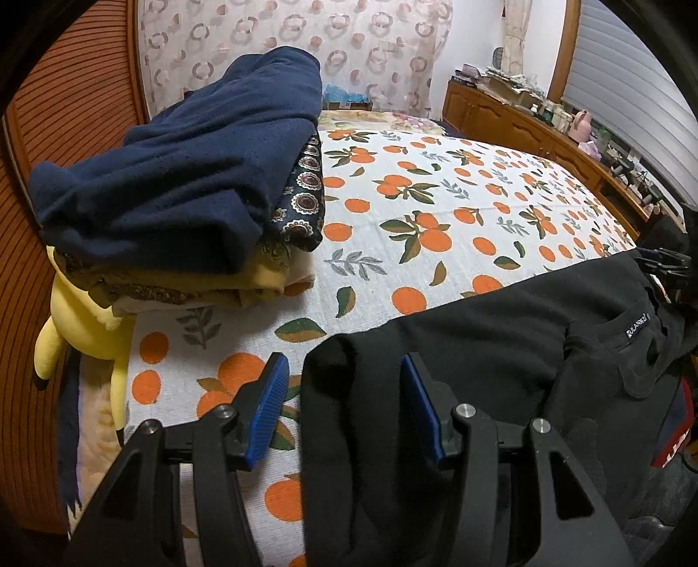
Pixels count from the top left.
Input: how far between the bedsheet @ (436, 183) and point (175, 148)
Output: About 230 millimetres.
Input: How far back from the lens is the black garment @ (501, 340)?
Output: About 132 millimetres.
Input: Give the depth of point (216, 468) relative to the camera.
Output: About 48 millimetres.
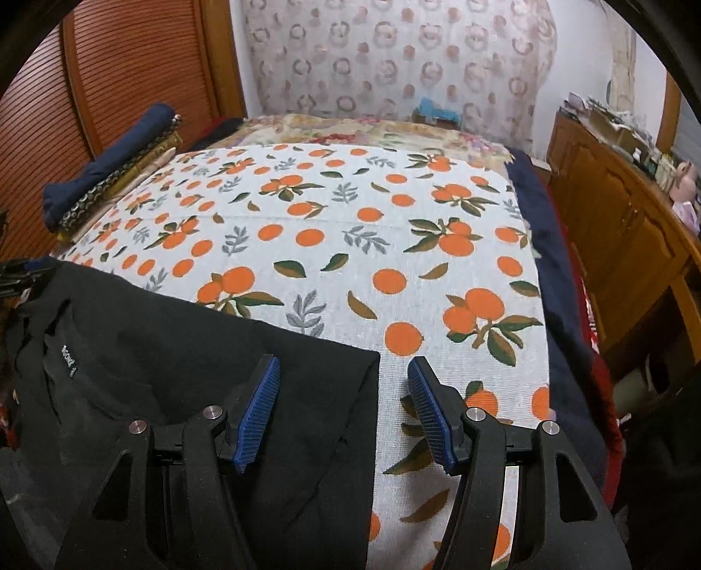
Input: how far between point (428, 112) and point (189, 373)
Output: About 1984 millimetres.
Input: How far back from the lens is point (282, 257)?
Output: About 189 millimetres.
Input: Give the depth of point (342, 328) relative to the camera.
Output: About 150 millimetres.
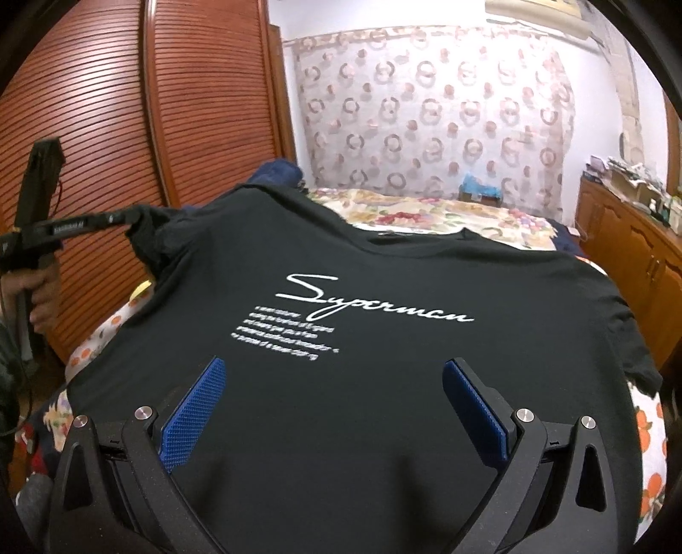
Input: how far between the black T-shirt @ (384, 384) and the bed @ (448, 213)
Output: About 1201 millimetres.
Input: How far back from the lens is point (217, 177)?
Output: About 955 millimetres.
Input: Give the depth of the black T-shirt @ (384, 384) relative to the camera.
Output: About 178 millimetres.
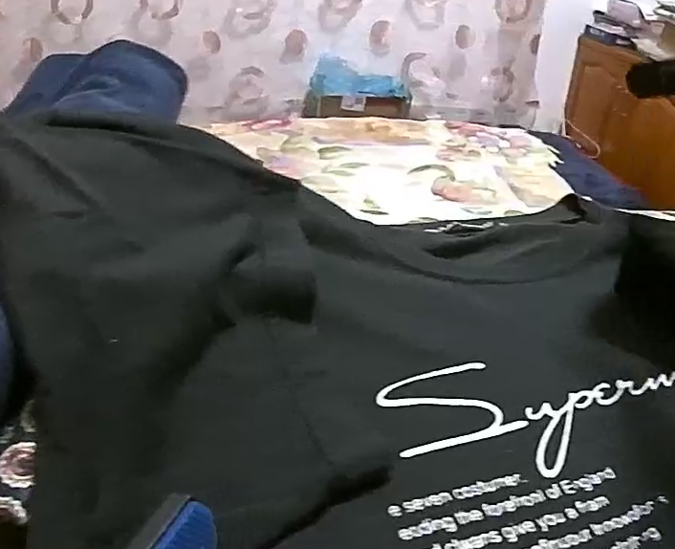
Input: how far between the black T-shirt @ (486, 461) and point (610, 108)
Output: About 2144 millimetres.
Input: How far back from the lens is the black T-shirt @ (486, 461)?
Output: About 216 millimetres.
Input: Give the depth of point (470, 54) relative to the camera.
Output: About 2084 millimetres.
